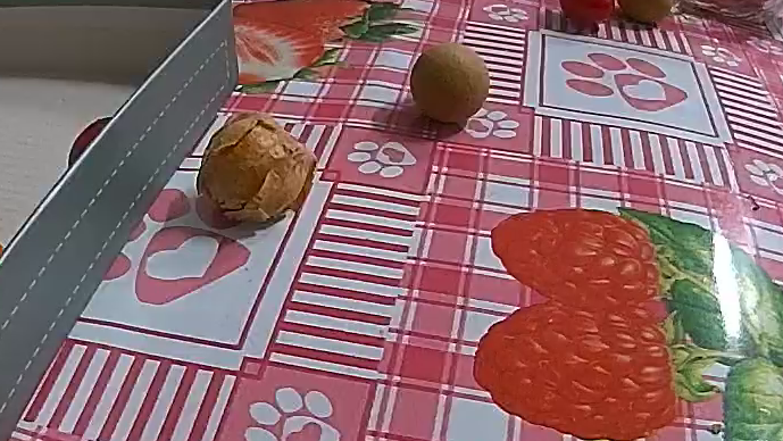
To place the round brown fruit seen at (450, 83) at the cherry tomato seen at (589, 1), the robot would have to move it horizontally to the right in the image.
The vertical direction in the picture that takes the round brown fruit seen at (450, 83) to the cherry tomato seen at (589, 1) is up.
